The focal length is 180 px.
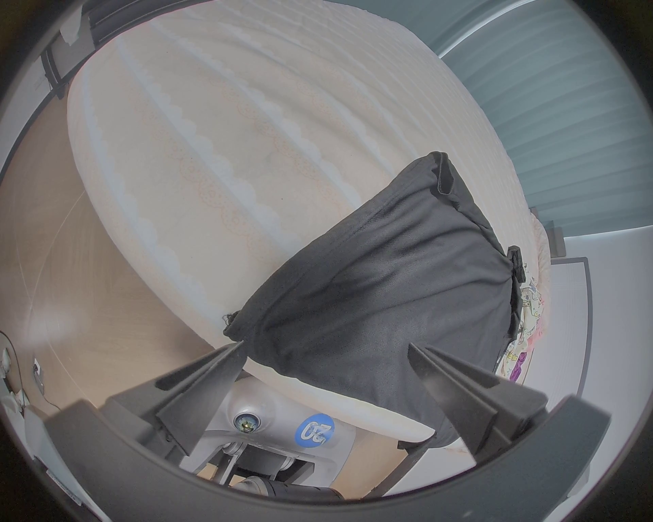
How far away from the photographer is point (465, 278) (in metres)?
0.229

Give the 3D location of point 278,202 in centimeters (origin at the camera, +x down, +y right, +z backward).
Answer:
(-4.8, -3.9, -13.6)

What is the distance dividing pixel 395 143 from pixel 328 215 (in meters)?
0.157

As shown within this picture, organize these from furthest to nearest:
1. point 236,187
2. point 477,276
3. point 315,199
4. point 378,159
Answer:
1. point 477,276
2. point 378,159
3. point 315,199
4. point 236,187

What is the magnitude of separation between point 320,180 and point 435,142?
0.862 feet

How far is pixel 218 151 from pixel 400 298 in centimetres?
21.8

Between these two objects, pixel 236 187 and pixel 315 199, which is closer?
pixel 236 187

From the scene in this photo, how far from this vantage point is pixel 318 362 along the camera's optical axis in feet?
0.449

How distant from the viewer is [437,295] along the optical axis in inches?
7.92

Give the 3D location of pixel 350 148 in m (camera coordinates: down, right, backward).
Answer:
(-0.121, 0.026, -0.169)

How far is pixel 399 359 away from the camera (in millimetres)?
166

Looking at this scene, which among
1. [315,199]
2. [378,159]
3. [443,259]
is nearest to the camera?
[315,199]

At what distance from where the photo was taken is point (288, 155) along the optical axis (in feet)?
0.466

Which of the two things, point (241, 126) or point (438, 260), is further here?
point (438, 260)

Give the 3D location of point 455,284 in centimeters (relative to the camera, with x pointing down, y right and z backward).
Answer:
(3.3, 18.7, -21.8)

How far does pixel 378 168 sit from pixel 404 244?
0.091 metres

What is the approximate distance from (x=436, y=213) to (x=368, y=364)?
0.670 feet

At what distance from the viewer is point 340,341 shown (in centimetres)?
14.5

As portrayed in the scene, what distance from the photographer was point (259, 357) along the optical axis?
0.113m

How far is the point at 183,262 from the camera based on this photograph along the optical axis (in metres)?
0.106

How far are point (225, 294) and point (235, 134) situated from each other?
0.136 metres

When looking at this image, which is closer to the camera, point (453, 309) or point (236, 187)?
point (236, 187)

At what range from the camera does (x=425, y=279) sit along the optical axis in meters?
0.189
